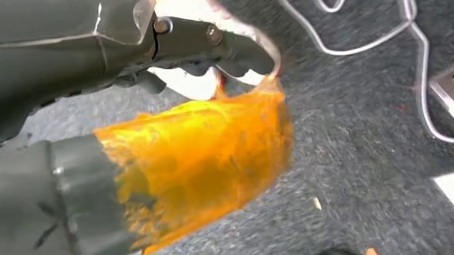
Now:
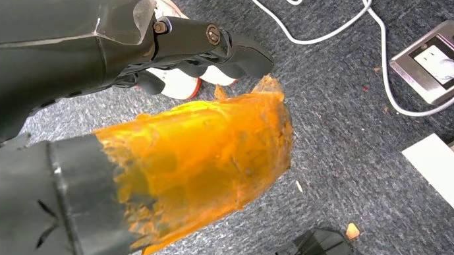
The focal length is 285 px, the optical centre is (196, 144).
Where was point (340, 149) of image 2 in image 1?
[366, 169]
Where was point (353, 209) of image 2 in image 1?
[375, 234]
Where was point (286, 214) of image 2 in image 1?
[301, 231]
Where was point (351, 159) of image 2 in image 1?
[377, 180]
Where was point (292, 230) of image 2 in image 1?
[307, 249]
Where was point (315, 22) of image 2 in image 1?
[351, 32]
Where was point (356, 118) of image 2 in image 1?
[387, 139]
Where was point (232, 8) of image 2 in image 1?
[262, 10]
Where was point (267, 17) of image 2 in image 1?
[298, 22]
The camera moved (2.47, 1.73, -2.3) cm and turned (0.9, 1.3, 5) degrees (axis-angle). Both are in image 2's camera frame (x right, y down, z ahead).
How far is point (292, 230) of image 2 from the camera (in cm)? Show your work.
Match in image 1: (307, 249)
Lens distortion: small
With the camera's turn undone = (307, 249) rotated by (-0.9, -1.3, -5) degrees = (309, 243)
Parallax in x = 309 - 292 = 17 px
Pixels from centre = 309 - 196 = 113 px
Depth = (focal length * move right - pixels from centre * move ahead) / parallax = (285 * 2.47 - 113 * (-2.3)) / 17 = (703.95 - (-259.9)) / 17 = 963.85 / 17 = 56.7 cm
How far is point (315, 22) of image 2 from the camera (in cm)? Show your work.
Match in image 1: (351, 32)
Lens distortion: small
With the camera's turn undone = (351, 32) rotated by (-0.9, -1.3, -5) degrees = (332, 26)
Parallax in x = 332 - 315 = 17 px
Pixels from centre = 332 - 196 = 136 px
Depth = (focal length * move right - pixels from centre * move ahead) / parallax = (285 * 2.47 - 136 * (-2.3)) / 17 = (703.95 - (-312.8)) / 17 = 1016.75 / 17 = 59.8 cm
